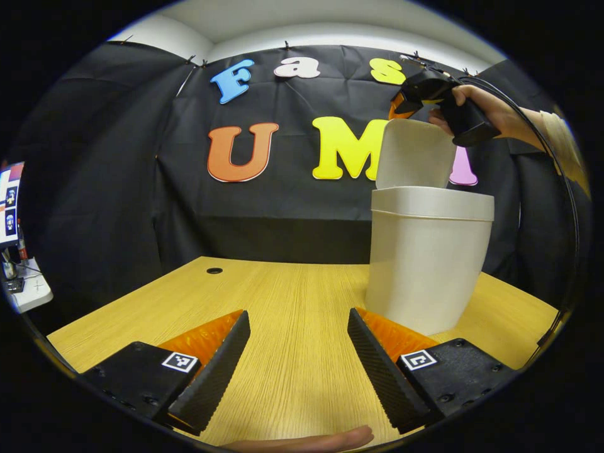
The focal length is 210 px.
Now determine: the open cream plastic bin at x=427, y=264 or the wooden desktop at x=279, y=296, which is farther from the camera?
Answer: The wooden desktop
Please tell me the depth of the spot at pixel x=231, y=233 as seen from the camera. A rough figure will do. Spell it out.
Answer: Seventy centimetres
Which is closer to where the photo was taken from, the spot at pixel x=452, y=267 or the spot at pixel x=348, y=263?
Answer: The spot at pixel x=452, y=267
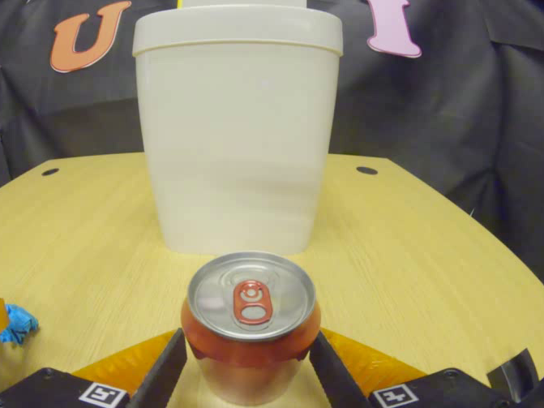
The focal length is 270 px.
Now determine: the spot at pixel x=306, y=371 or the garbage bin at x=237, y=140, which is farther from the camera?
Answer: The garbage bin at x=237, y=140
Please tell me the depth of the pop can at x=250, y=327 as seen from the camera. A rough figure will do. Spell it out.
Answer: Ten centimetres
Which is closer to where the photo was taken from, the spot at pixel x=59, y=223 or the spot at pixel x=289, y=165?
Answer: The spot at pixel x=289, y=165
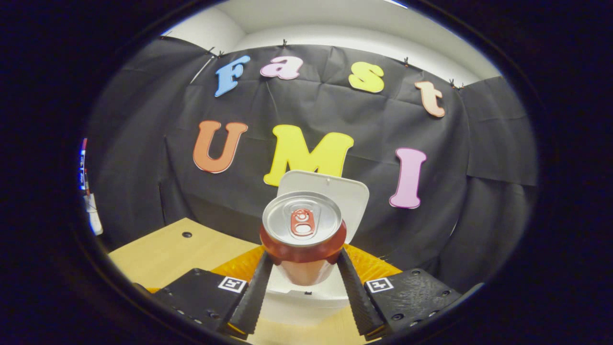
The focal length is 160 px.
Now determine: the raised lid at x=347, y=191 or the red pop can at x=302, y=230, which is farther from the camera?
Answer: The raised lid
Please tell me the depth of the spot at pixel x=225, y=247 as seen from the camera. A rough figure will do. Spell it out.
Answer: Fifty-six centimetres
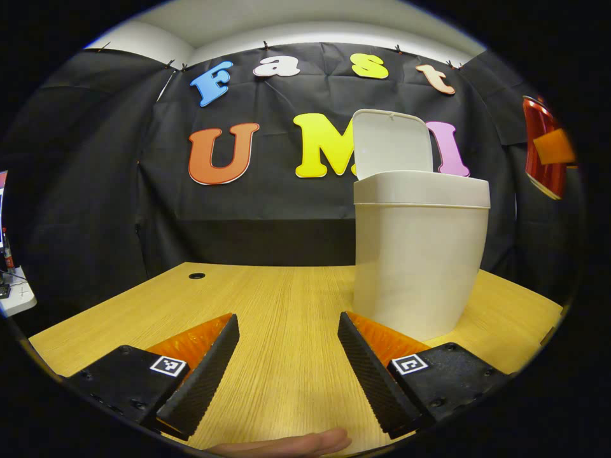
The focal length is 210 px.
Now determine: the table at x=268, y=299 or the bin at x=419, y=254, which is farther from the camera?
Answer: The table
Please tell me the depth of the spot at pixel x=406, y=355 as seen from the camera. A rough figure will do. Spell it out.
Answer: Eight centimetres
